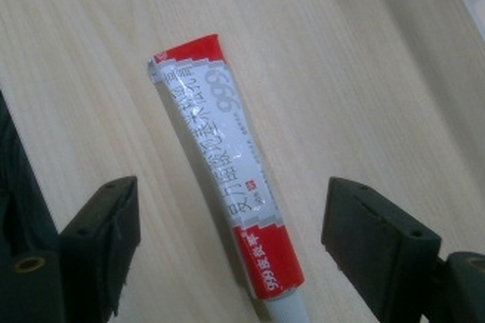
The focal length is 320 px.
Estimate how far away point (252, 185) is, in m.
0.127
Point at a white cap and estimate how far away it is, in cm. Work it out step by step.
Pixel: (289, 316)
Edge pixels: (273, 322), (305, 310)
Size in pixels = √((305 − 273)² + (322 − 310)²) = 34 px
True size ≈ 1.3 cm
Distance = focal length × true size / size in pixels = 320 × 1.3 / 34 = 12.2 cm
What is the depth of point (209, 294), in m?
0.139
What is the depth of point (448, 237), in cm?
14.6
